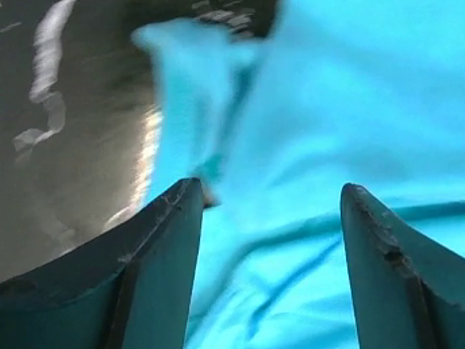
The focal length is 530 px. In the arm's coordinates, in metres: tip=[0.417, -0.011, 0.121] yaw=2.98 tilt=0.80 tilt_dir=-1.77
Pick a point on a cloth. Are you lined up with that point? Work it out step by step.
Cloth: at (442, 92)
Spot straight below the gripper: (264, 159)
Gap right in the image ~ 0.085 m
Gap up in the image ~ 0.031 m
Image right, in the arm's axes = (cos(yaw), sin(yaw)) = (cos(2.98), sin(2.98)) = (-0.987, 0.161)
Image up, in the arm's axes = (-sin(yaw), cos(yaw)) = (-0.161, -0.987)
Move = gap right * image right + gap up * image up = 0.085 * (-0.987, 0.161) + 0.031 * (-0.161, -0.987) = (-0.089, -0.017) m
Target = tip + move = (0.417, -0.011) + (-0.089, -0.017) = (0.328, -0.028) m
Distance to move = sqrt((-0.089)**2 + (-0.017)**2) = 0.091 m
Lined up (within 0.02 m)? 0.091 >= 0.02, so no
